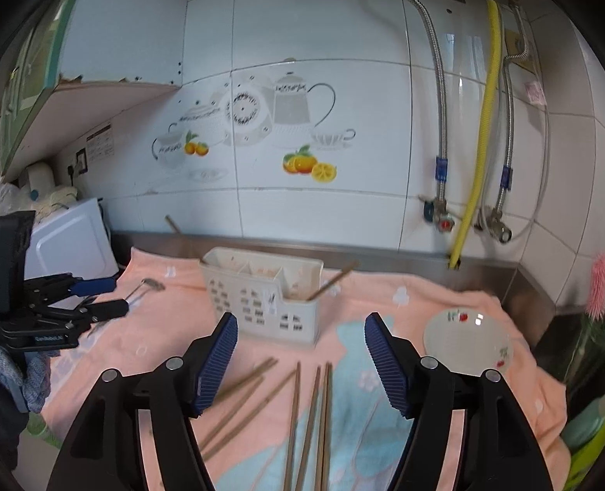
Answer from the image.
From the surface at <301, 277> to the surface at <472, 249> it is 359 mm.
Between the surface at <472, 249> and the surface at <394, 395>, the lens is nearest to the surface at <394, 395>.
Measured from the camera, the surface at <301, 277> is 373 mm away.
Ranking the surface at <247, 72> and the surface at <125, 151> by depth, the farther comes out as the surface at <125, 151>.
The direct distance between the surface at <345, 223> and the surface at <247, 72> works out to 353 mm.
From the viewpoint of this photo, the surface at <217, 144> is 430 mm away.
The z-distance from the camera to the surface at <345, 223> is 451 mm.
The surface at <217, 144> and the surface at <394, 395> are 487 mm apart.
